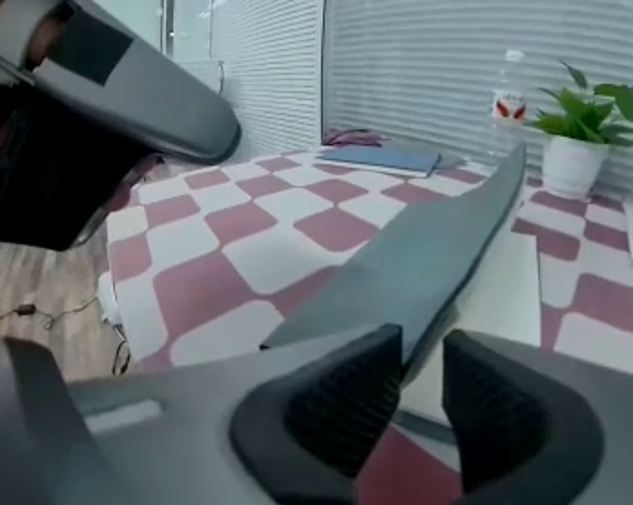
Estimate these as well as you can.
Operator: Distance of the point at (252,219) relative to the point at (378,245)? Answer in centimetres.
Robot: Around 15.6 centimetres.
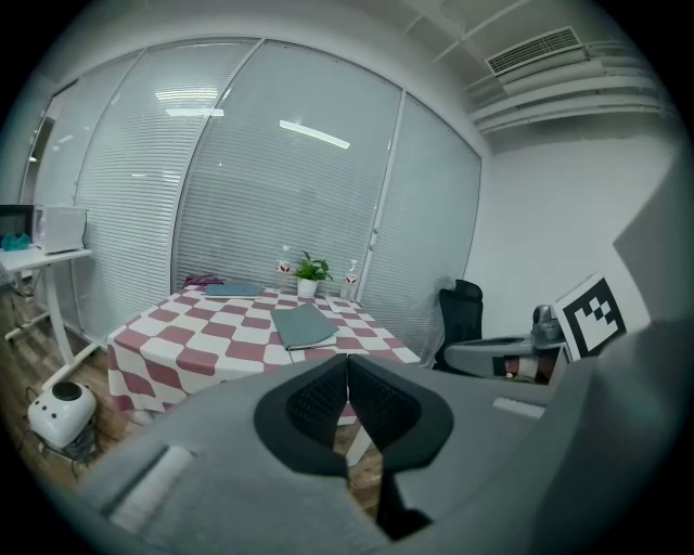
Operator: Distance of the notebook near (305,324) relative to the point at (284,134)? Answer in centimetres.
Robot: Around 94.0 centimetres.
